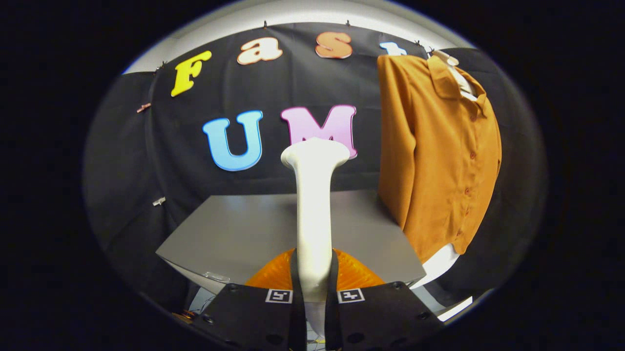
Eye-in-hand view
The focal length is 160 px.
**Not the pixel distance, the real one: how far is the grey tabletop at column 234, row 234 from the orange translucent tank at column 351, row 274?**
It comes to 285 millimeters.

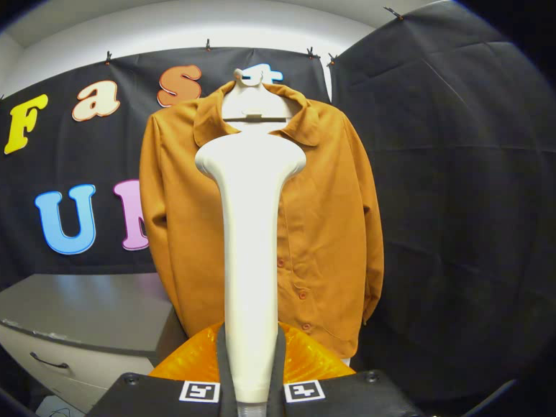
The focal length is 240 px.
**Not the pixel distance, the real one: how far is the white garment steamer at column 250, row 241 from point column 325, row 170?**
It comes to 326 millimeters.

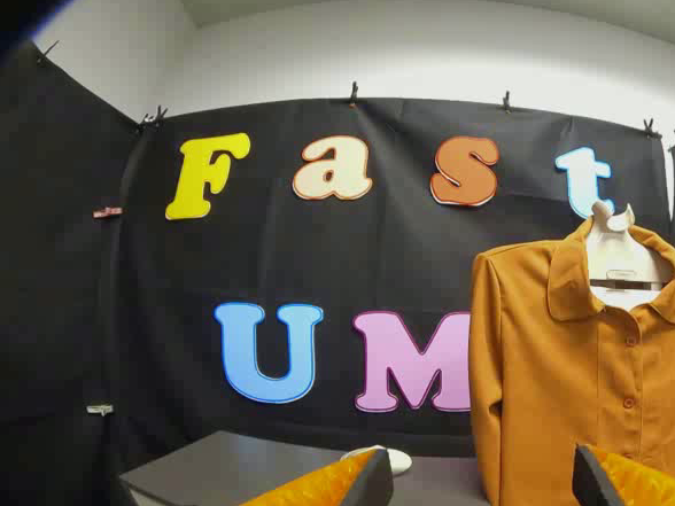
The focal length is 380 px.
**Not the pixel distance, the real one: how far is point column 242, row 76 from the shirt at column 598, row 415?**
It comes to 1572 millimeters.

